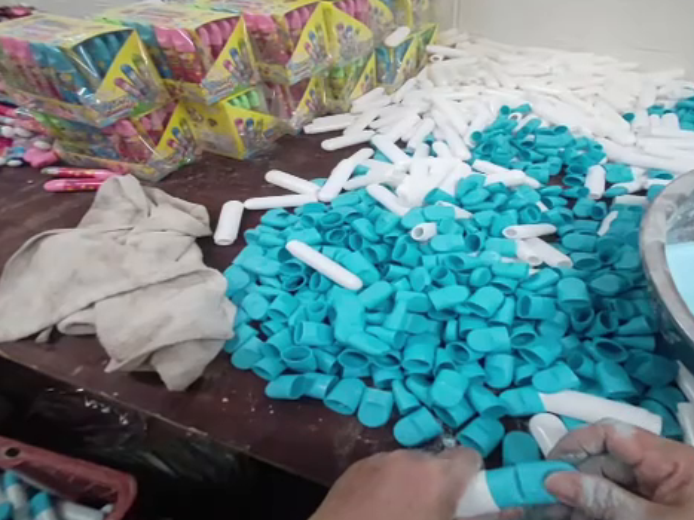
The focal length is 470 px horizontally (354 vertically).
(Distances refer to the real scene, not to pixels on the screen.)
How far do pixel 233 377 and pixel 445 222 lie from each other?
25.1cm

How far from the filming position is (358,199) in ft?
1.696

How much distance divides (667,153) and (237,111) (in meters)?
0.577

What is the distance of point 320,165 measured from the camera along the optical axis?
24.59 inches

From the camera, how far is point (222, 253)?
52.1 centimetres

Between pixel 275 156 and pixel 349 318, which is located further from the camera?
pixel 275 156

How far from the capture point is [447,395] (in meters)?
0.350

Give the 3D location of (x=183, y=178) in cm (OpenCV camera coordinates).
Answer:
(-21.5, -14.7, 63.2)

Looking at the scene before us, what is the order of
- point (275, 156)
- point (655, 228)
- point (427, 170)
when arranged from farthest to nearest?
point (275, 156)
point (427, 170)
point (655, 228)

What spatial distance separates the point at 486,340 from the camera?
0.366m

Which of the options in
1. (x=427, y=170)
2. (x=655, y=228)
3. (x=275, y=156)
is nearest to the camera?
(x=655, y=228)

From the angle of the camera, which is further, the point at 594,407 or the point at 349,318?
the point at 349,318

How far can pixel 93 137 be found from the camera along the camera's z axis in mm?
597

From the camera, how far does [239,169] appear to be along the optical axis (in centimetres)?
63.6

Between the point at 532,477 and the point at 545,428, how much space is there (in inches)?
3.48

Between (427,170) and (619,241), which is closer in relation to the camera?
(619,241)

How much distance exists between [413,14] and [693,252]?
0.669 meters

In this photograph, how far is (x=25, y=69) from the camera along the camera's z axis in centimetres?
50.6

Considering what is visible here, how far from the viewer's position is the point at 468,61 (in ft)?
2.510

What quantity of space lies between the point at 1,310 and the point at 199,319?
220mm

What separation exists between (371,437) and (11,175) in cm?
65.6

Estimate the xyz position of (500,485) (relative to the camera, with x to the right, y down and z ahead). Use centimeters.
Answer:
(8.4, 15.9, 26.7)

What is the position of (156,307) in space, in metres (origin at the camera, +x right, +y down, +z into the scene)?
(-0.153, 0.048, 0.410)
